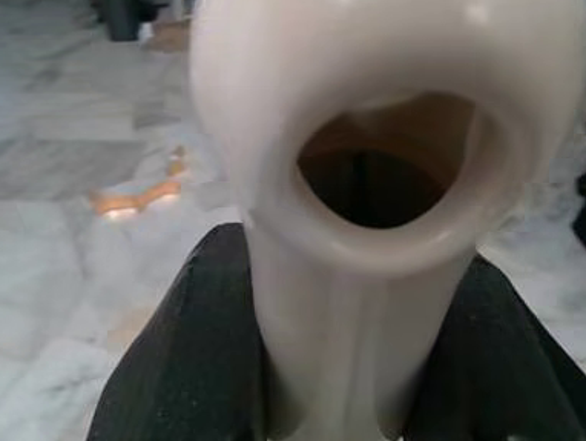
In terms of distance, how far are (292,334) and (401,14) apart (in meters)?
0.033

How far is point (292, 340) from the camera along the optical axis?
0.214 feet

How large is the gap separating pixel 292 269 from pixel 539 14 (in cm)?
3.4

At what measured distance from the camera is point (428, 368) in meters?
0.072

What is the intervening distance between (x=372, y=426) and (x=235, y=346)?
0.023 meters

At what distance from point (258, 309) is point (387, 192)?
0.019 m

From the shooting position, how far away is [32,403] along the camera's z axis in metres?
1.006

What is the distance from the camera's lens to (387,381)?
0.069m

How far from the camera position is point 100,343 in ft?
3.599

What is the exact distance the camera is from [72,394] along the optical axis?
101.6cm

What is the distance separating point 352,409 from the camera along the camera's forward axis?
7.3 centimetres

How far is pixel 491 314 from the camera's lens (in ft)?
0.231

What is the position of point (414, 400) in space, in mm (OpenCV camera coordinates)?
(14, 21, 75)

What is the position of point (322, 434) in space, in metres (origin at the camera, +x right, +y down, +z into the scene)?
(0.004, 0.026, 0.077)

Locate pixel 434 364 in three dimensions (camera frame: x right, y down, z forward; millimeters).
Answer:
(16, 16, 70)

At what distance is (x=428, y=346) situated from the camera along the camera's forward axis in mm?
68
